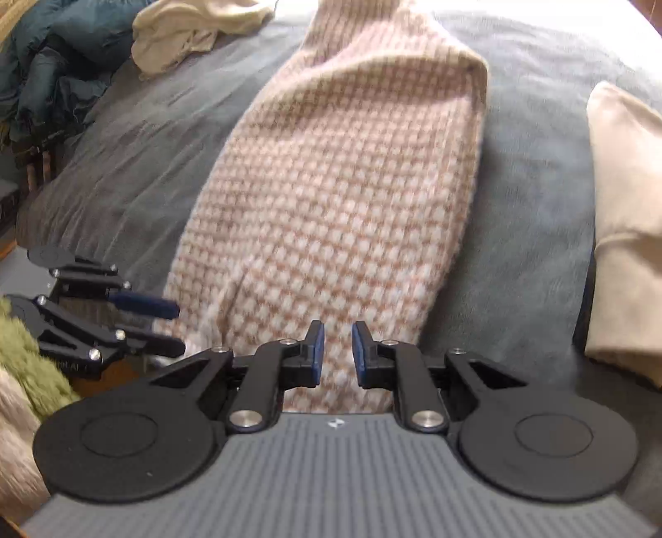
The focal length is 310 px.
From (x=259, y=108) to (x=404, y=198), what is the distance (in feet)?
0.617

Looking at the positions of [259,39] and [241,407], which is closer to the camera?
[241,407]

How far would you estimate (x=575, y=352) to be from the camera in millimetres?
183

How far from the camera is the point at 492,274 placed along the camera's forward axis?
0.221 meters

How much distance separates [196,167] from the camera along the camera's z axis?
34.4 cm

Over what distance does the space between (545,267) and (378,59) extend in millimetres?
245

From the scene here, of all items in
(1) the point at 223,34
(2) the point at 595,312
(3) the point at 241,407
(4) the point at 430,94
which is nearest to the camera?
(3) the point at 241,407

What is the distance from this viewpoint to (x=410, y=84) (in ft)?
0.837

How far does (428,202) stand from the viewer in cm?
21.6

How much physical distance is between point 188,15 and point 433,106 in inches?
24.74

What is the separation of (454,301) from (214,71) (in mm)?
510

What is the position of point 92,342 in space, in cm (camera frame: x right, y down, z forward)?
(-13.2, 4.5, 12.6)

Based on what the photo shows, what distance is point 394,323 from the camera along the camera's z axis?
195 millimetres

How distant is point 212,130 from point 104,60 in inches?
28.09

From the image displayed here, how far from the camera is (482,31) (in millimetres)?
328

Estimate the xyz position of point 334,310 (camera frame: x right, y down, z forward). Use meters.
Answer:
(-0.001, 0.034, 0.209)

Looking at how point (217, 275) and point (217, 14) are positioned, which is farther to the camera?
point (217, 14)

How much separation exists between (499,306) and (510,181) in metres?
0.116

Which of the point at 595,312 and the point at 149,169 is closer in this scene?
the point at 595,312

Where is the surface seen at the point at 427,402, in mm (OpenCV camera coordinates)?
(21, 33, 64)

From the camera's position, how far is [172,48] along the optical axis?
19.89 inches

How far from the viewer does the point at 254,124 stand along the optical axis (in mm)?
291

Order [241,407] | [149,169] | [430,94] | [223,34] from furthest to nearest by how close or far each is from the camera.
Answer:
1. [223,34]
2. [149,169]
3. [430,94]
4. [241,407]
